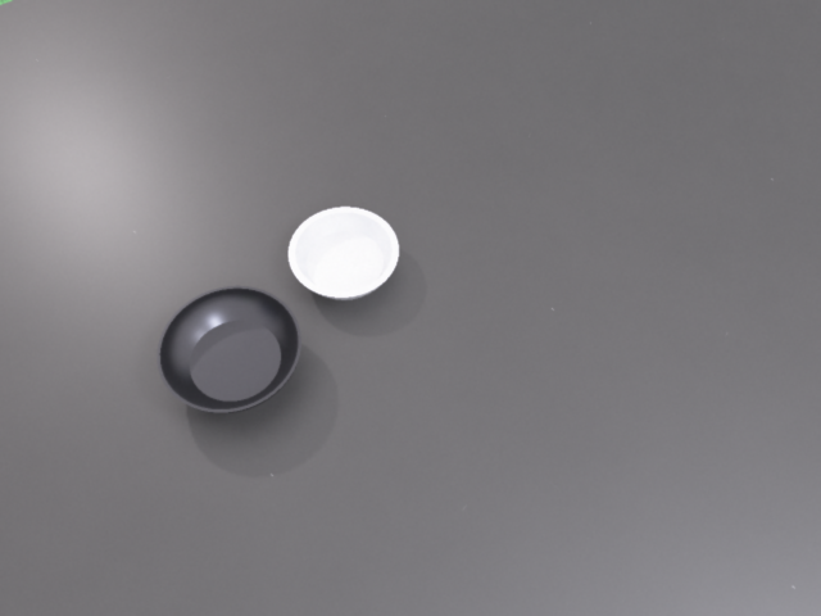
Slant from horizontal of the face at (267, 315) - 46°
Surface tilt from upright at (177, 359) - 44°
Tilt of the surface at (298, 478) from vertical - 90°
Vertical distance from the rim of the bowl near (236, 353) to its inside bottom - 1.7 centimeters
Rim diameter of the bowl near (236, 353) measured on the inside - 7.9 centimeters
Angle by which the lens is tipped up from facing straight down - 31°
